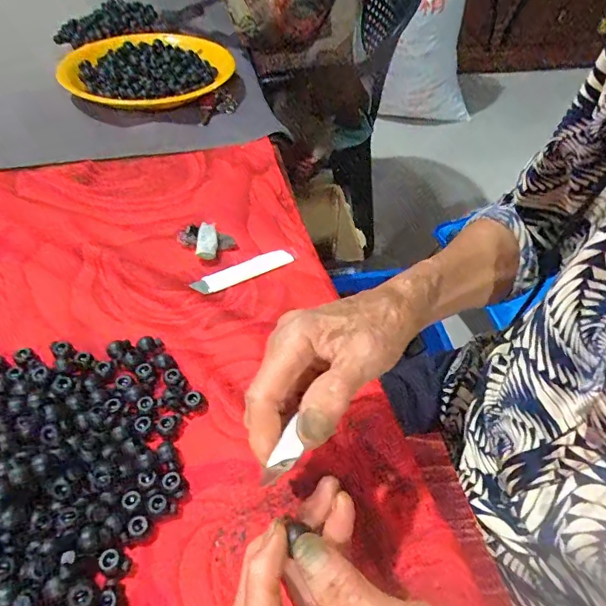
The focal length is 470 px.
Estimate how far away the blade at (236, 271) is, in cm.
45.1
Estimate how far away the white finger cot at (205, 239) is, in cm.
46.2
